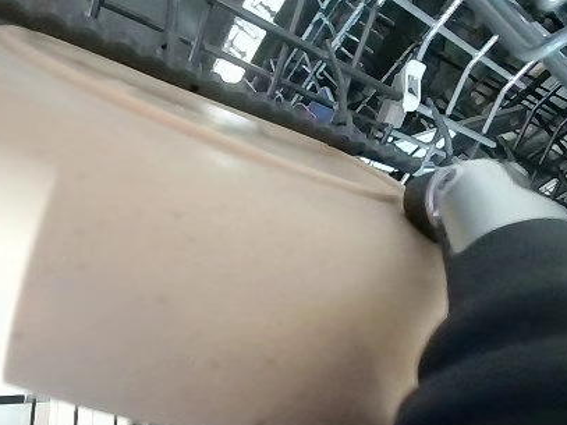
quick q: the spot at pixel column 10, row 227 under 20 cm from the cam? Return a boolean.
true

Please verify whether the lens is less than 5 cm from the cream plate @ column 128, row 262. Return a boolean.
false

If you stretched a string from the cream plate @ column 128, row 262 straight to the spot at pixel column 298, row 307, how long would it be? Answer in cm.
3.4 cm

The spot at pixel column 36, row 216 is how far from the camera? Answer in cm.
7.7 cm

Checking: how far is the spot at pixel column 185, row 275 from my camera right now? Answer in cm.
8.1 cm

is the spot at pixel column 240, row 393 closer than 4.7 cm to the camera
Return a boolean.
false

